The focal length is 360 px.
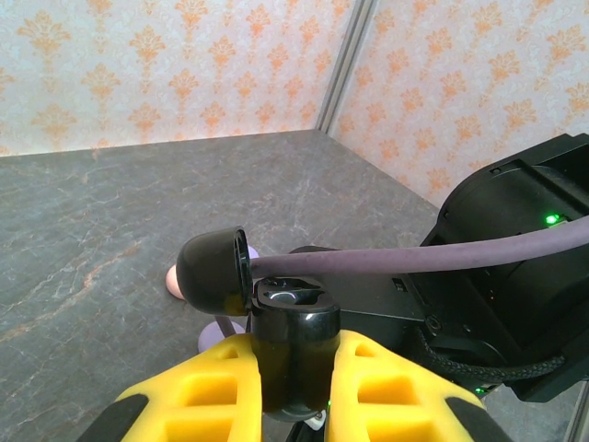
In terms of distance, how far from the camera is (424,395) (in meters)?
0.062

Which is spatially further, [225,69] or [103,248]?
[225,69]

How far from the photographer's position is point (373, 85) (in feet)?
2.845

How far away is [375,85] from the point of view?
86.1cm

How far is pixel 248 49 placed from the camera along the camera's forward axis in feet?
2.325

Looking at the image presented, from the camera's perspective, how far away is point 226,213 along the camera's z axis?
1.791 feet

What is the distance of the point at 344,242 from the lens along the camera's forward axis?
0.567m

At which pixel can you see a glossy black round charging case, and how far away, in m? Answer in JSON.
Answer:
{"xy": [294, 321], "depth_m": 0.074}

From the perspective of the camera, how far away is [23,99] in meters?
0.510

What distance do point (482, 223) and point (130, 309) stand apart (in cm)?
33.8

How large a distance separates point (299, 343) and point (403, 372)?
21 millimetres

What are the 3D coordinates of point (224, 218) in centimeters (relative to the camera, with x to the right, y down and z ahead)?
(-9.7, -0.5, 53.1)

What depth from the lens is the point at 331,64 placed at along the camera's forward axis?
886 millimetres

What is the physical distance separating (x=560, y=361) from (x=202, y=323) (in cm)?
32.0

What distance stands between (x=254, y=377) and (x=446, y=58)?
82.8cm

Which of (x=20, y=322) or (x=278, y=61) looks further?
(x=278, y=61)

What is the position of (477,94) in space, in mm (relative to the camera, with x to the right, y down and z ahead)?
(370, -252, 710)

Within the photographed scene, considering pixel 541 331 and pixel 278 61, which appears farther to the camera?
pixel 278 61
